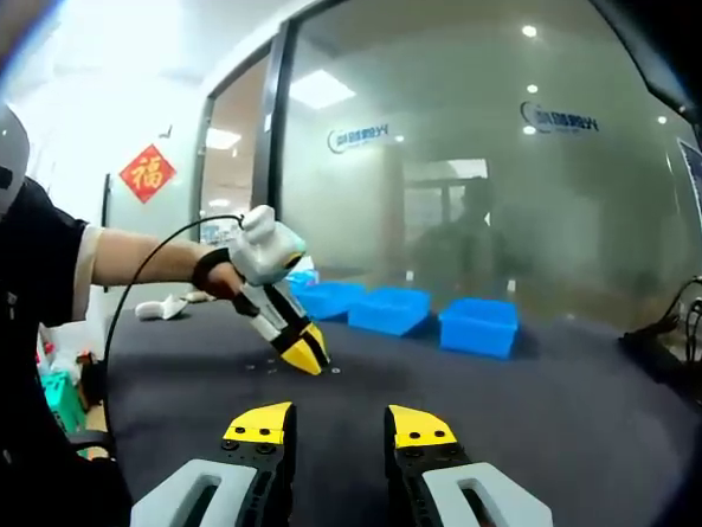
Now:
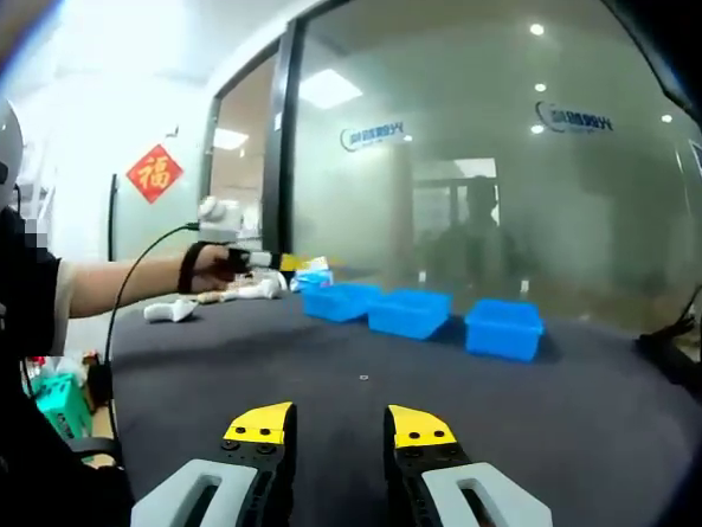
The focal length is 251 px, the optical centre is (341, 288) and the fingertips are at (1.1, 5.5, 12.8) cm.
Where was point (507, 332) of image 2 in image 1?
[482, 329]
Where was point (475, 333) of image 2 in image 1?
[449, 329]
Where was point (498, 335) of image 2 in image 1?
[474, 332]
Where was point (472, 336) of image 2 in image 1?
[446, 333]
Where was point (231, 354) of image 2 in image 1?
[222, 352]
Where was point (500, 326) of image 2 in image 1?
[475, 323]
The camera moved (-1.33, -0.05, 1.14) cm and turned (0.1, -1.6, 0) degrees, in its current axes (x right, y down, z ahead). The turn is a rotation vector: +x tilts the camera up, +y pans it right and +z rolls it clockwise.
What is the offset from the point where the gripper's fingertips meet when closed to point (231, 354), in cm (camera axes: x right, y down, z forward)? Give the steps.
Match in image 1: (222, 352)
Lens distortion: too large to triangulate
Depth by eye ≈ 33.1 cm
Right of the camera ≈ -16.0 cm
Down from the camera ≈ 9.6 cm
From the fingertips = (right, down, depth) - fingertips = (-16.0, 9.6, 33.1) - (1.1, 5.5, 12.8) = (-17.1, 4.1, 20.3) cm
Is that point where the fingertips would close? no
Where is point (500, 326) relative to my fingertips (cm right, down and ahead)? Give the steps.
Match in image 1: (475, 323)
Lens distortion: too large to triangulate
Depth by eye ≈ 29.3 cm
Right of the camera ≈ 21.7 cm
Down from the camera ≈ 5.2 cm
From the fingertips = (right, down, depth) - fingertips = (21.7, 5.2, 29.3) - (1.1, 5.5, 12.8) = (20.6, -0.3, 16.5) cm
Is that point where the fingertips would close? no
